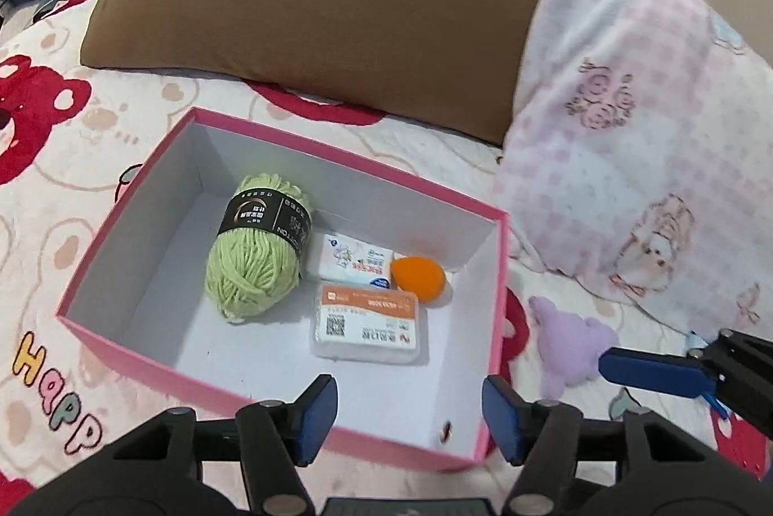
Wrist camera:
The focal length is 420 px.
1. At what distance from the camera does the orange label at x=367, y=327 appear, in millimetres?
337 millimetres
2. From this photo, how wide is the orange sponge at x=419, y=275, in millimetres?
36 millimetres
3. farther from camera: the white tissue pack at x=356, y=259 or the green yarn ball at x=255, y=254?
The white tissue pack
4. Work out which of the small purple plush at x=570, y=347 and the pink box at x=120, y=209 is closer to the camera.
The pink box
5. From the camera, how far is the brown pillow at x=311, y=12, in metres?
0.380 metres
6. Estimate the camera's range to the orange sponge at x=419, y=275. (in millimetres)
376 millimetres
